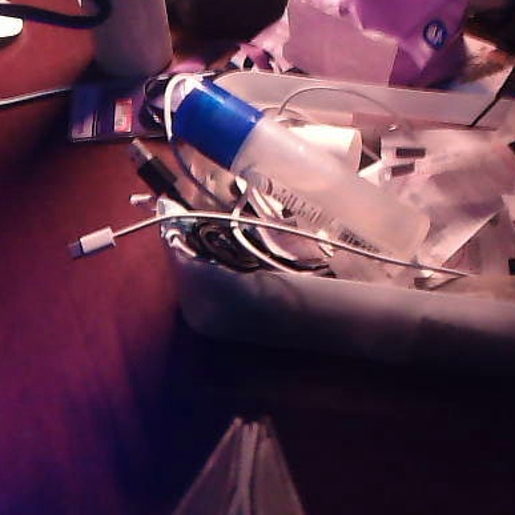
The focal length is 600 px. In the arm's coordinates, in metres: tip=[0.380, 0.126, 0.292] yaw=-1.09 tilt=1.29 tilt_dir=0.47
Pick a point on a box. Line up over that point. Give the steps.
Box: pixel (379, 310)
Spot straight below the gripper: below the picture
Offset right in the picture ~ 0.052 m
Offset up in the picture ~ 0.130 m
Picture right, in the arm's axes = (cos(yaw), sin(yaw)) = (cos(-1.09), sin(-1.09)) = (0.462, -0.887)
Picture up, in the arm's axes = (-sin(yaw), cos(yaw)) = (0.887, 0.462)
Move = offset right * picture right + offset up * picture up = 0.052 * (0.462, -0.887) + 0.130 * (0.887, 0.462) = (0.139, 0.014) m
Target = tip + move = (0.380, 0.126) + (0.139, 0.014) = (0.519, 0.140) m
Length of the move = sqrt(0.139**2 + 0.014**2) = 0.140 m
Lined up already (within 0.02 m)? 0.140 >= 0.02, so no
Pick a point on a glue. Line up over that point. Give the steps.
Glue: pixel (293, 172)
Spot straight below the gripper: below the picture
Offset right in the picture ~ 0.003 m
Offset up in the picture ~ 0.189 m
Picture right, in the arm's axes = (cos(yaw), sin(yaw)) = (cos(-1.09), sin(-1.09)) = (0.462, -0.887)
Picture up, in the arm's axes = (-sin(yaw), cos(yaw)) = (0.887, 0.462)
Move = offset right * picture right + offset up * picture up = 0.003 * (0.462, -0.887) + 0.189 * (0.887, 0.462) = (0.169, 0.085) m
Target = tip + move = (0.380, 0.126) + (0.169, 0.085) = (0.549, 0.211) m
Length of the move = sqrt(0.169**2 + 0.085**2) = 0.189 m
Lined up already (within 0.02 m)? 0.189 >= 0.02, so no
